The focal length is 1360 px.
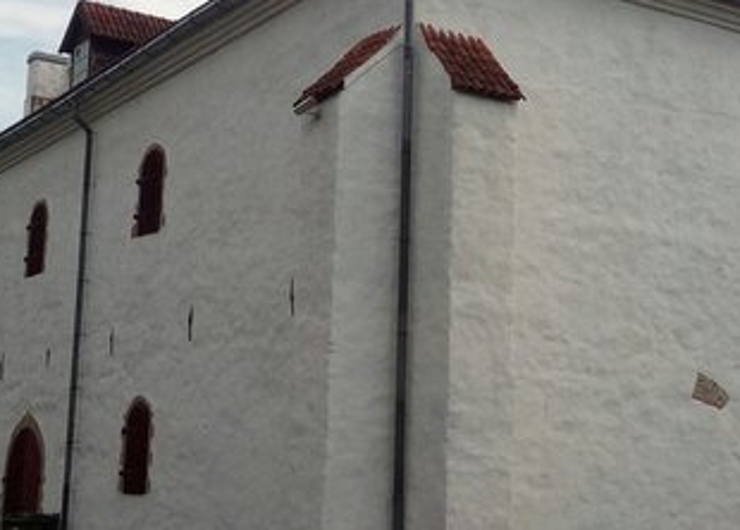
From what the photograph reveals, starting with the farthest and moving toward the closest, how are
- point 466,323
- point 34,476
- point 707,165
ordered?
point 34,476, point 707,165, point 466,323

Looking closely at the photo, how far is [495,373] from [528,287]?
128 centimetres

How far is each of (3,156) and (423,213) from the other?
37.8 ft

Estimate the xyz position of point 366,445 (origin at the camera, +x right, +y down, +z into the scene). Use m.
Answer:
(-0.03, 1.68, 12.71)

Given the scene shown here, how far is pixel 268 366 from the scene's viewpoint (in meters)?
14.3

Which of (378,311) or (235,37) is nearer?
(378,311)

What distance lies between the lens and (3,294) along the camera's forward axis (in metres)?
21.8

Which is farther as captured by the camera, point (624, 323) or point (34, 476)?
point (34, 476)

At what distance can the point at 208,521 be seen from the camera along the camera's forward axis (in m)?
15.0

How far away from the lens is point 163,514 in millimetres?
16019

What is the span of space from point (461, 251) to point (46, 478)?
9.16 m

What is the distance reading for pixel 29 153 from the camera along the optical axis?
21.9 metres

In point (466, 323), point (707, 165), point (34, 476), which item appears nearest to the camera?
point (466, 323)

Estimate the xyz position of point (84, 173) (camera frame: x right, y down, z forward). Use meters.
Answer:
(-4.13, -1.34, 19.76)

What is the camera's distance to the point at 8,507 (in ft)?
66.6

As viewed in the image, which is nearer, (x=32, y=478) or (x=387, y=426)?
(x=387, y=426)

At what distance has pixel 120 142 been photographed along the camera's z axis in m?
18.9

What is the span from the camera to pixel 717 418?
14.5 meters

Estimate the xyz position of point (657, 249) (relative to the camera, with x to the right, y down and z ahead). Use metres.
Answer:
(3.08, -0.17, 14.46)

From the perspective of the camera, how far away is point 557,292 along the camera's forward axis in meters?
13.7

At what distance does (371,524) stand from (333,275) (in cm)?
233

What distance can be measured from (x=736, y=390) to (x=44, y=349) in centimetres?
1023

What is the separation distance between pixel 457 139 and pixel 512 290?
1.53 metres
